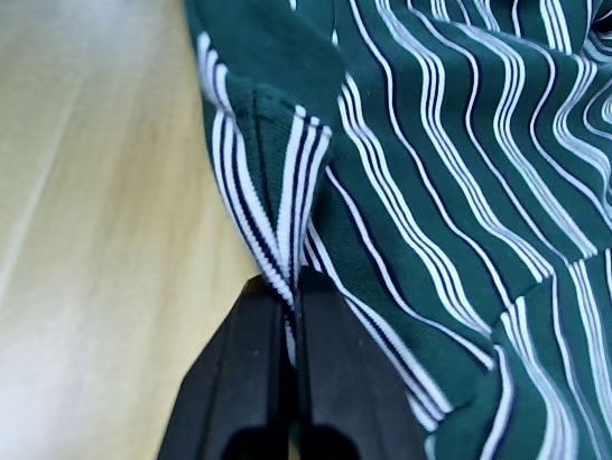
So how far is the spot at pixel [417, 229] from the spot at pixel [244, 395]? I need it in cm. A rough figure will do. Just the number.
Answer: 9
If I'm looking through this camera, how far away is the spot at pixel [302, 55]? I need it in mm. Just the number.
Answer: 137
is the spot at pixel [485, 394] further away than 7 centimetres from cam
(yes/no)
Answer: Yes
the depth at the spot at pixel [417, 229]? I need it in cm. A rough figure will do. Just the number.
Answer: 13
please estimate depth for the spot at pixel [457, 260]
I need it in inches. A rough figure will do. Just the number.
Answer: 5
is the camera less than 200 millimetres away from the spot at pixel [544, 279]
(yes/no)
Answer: Yes
